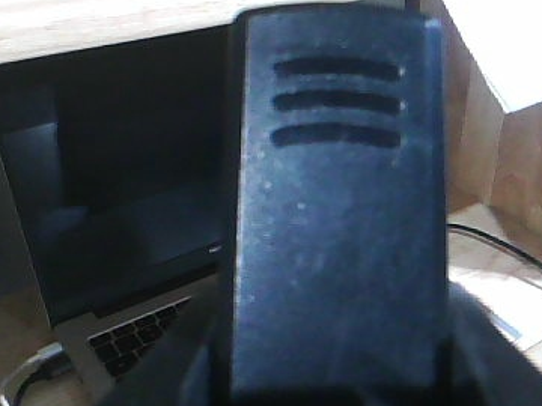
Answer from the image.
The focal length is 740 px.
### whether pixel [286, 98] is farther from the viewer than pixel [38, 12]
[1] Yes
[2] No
2

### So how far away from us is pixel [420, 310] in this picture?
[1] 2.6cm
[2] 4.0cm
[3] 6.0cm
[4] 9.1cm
4

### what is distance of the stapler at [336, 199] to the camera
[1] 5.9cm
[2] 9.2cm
2

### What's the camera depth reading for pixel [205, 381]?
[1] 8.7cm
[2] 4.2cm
1

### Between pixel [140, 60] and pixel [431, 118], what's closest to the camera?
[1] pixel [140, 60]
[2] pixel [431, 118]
2

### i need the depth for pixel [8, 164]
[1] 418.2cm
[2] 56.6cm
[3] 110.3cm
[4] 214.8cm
2

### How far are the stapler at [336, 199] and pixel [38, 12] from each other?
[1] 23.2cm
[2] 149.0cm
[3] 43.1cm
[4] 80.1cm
1

